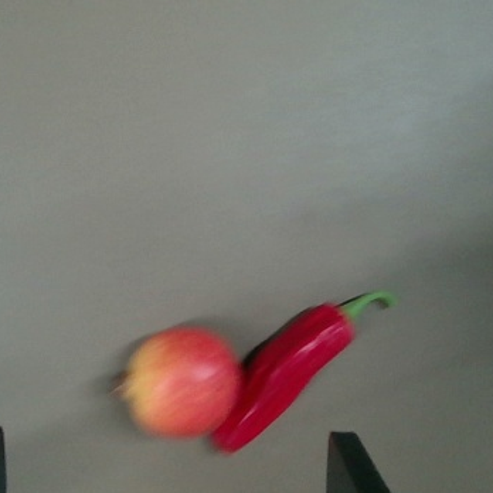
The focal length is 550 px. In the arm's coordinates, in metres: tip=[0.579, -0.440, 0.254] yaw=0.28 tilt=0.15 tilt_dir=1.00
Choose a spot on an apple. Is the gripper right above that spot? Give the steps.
Apple: at (179, 387)
Where the gripper would land: (151, 352)
Error right in the image ≈ 0.017 m
Error up in the image ≈ -0.020 m
Image right, in the arm's axes = (cos(yaw), sin(yaw)) = (cos(0.28), sin(0.28)) = (0.961, 0.276)
Image up, in the arm's axes = (-sin(yaw), cos(yaw)) = (-0.276, 0.961)
Move = error right · image right + error up · image up = 0.017 · (0.961, 0.276) + (-0.020) · (-0.276, 0.961) = (0.022, -0.015) m
Goal = tip + move = (0.579, -0.440) + (0.022, -0.015) = (0.601, -0.455) m
Length of the move = √(0.022² + (-0.015)²) = 0.027 m
Lined up (within 0.02 m)? 0.027 ≥ 0.02, so no
